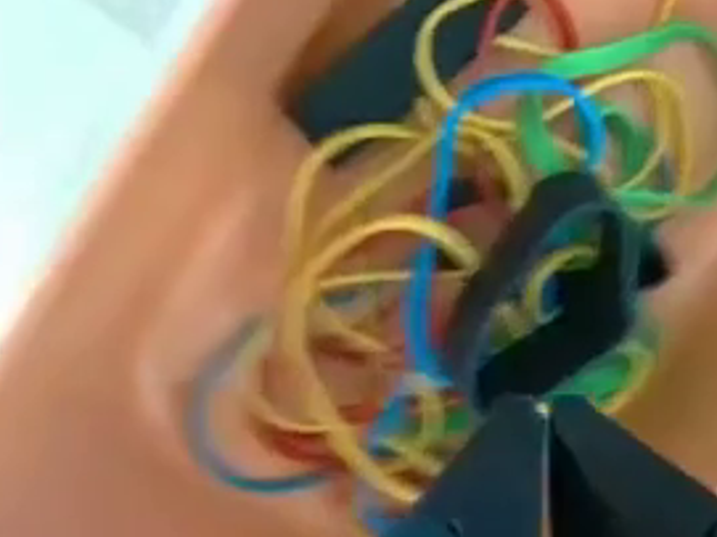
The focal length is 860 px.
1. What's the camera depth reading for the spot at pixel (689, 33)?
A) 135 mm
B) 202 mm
B
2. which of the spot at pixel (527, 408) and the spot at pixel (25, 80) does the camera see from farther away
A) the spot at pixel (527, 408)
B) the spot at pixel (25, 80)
B
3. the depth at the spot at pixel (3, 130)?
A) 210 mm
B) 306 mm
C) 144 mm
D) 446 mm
A
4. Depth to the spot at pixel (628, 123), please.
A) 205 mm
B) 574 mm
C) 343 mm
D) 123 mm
A
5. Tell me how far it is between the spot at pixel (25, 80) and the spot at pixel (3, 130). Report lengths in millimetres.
13 mm
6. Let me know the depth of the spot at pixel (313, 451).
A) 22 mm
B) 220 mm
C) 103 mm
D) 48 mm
B
